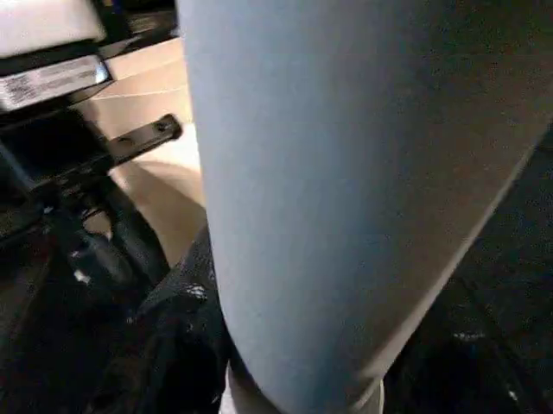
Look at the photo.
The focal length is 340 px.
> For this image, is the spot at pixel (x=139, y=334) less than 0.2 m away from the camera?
yes
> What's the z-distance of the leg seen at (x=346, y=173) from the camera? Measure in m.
0.045 m
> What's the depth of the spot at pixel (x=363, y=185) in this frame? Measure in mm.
46 mm
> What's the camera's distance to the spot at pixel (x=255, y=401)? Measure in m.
0.082 m
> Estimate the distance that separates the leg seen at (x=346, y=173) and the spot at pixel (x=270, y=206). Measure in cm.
1.3 cm
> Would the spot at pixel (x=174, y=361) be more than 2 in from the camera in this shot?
yes
